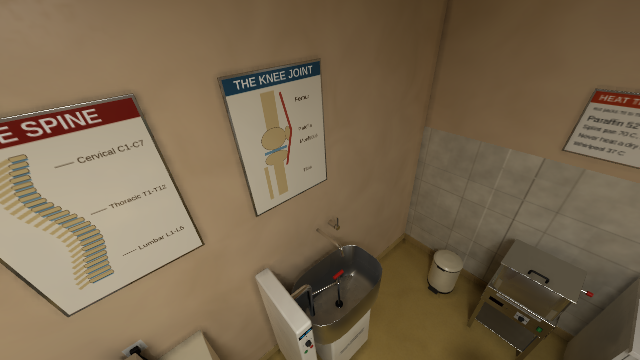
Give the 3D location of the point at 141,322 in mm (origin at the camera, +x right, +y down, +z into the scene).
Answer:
(-839, 670, 1145)

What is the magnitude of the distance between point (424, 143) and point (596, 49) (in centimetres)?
115.7

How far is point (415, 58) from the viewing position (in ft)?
5.643

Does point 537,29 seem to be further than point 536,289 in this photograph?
No

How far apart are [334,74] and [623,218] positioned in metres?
1.925

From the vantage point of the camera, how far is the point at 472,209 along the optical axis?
2176 millimetres

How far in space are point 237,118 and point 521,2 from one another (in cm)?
176.3

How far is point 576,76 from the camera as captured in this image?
4.525 feet

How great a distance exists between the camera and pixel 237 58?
37.90 inches

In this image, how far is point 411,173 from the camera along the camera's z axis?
2427 mm

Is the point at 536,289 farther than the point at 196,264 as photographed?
Yes

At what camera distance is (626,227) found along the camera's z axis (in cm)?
146.9

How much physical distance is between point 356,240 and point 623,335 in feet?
5.296

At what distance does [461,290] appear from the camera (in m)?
2.408

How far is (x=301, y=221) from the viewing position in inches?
63.54

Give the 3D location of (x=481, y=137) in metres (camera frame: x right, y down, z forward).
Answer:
(1.249, -0.329, 1.883)

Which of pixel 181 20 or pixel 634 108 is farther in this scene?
pixel 634 108

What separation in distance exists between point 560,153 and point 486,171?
1.490 ft

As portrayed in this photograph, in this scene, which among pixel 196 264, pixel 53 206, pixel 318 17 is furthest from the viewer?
pixel 196 264

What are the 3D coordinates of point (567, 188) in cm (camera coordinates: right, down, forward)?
(163.4, 5.6, 160.8)

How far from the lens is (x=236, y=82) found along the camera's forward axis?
0.984 meters

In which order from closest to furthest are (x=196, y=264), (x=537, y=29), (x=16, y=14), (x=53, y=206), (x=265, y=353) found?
1. (x=16, y=14)
2. (x=53, y=206)
3. (x=196, y=264)
4. (x=537, y=29)
5. (x=265, y=353)

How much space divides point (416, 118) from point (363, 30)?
3.238 ft
